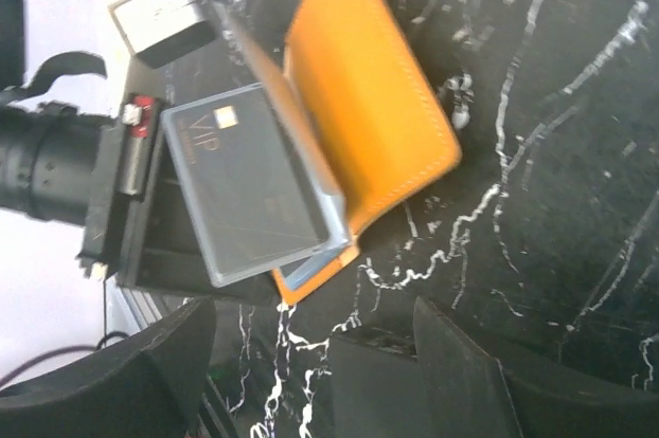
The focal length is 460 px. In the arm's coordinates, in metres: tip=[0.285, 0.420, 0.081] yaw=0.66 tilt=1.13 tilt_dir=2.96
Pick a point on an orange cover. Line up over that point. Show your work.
Orange cover: at (383, 129)
Where the gripper would land: (434, 283)
Error right in the picture ≈ -0.007 m
Error up in the picture ≈ 0.059 m
Picture right, in the arm's axes = (cos(yaw), sin(yaw)) = (cos(0.66), sin(0.66)) = (0.790, 0.613)
Picture up, in the arm's axes = (-sin(yaw), cos(yaw)) = (-0.613, 0.790)
Move = error right × picture right + error up × picture up = -0.007 × (0.790, 0.613) + 0.059 × (-0.613, 0.790) = (-0.042, 0.042) m
Goal = tip + move = (0.285, 0.420) + (-0.042, 0.042) = (0.243, 0.462) m
Length of the move = √((-0.042)² + 0.042²) = 0.059 m
Lined up before the move (within 0.02 m)? 0.059 ≥ 0.02, so no
